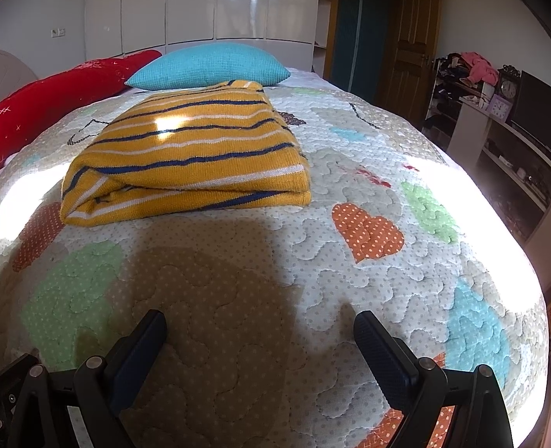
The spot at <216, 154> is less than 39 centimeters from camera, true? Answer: yes
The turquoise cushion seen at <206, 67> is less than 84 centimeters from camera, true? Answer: yes
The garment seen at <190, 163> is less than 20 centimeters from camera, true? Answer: yes
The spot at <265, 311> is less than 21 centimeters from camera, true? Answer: yes
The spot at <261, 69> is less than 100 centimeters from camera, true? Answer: yes
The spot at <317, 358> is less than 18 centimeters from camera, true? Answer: yes
